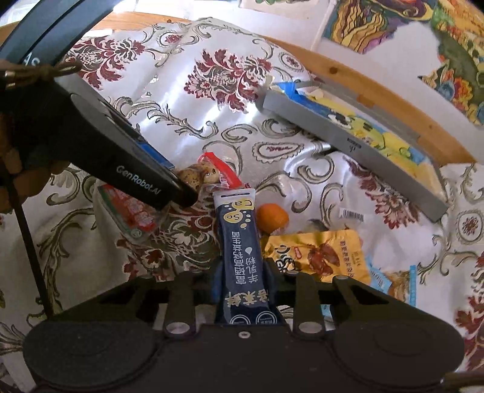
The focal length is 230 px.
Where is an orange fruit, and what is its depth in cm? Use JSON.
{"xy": [271, 217], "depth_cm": 23.0}
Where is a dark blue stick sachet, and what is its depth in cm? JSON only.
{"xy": [244, 303], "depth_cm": 11.3}
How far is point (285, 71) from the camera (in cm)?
41.5
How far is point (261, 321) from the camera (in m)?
0.105
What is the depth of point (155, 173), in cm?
10.8
